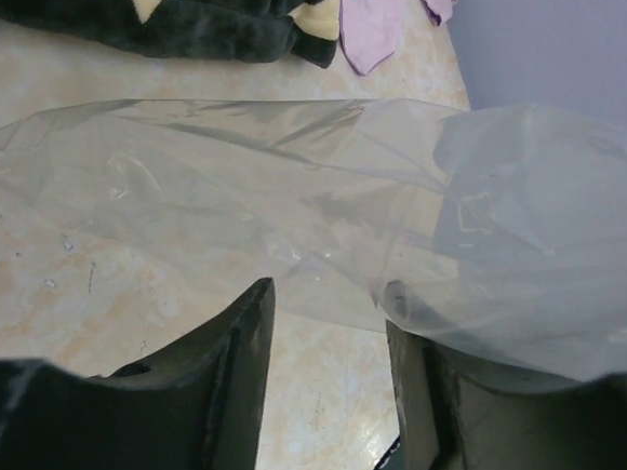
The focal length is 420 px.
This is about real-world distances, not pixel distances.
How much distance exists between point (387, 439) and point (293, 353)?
0.526 ft

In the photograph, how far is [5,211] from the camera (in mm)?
239

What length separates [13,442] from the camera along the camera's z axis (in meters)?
0.034

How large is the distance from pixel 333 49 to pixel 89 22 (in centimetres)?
20.5

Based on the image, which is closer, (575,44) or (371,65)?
(371,65)

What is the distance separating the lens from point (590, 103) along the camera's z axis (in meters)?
0.589

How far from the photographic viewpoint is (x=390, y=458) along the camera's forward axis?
1.415ft

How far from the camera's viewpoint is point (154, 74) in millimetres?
306

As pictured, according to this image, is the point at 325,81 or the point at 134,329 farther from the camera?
the point at 325,81

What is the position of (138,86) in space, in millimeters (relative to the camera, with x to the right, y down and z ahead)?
(-122, -104, 298)

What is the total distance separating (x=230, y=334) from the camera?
96 mm

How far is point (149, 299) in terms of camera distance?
0.288 meters

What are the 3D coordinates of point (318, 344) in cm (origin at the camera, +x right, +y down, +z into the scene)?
(0.5, 9.9, 38.4)

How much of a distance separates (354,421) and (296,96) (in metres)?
0.316

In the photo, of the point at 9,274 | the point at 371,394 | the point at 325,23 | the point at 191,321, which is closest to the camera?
the point at 9,274

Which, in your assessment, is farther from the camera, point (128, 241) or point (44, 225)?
point (128, 241)

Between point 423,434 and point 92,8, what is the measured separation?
254 millimetres

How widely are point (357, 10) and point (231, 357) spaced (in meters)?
0.456

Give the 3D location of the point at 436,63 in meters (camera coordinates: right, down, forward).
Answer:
(0.175, -0.245, 0.595)

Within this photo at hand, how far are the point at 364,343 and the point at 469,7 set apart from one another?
1.801ft

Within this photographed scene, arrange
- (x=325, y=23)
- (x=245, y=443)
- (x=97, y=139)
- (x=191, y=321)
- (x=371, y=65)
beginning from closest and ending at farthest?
1. (x=245, y=443)
2. (x=97, y=139)
3. (x=191, y=321)
4. (x=325, y=23)
5. (x=371, y=65)

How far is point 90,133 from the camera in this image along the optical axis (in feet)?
0.876

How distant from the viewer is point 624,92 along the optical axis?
0.559m
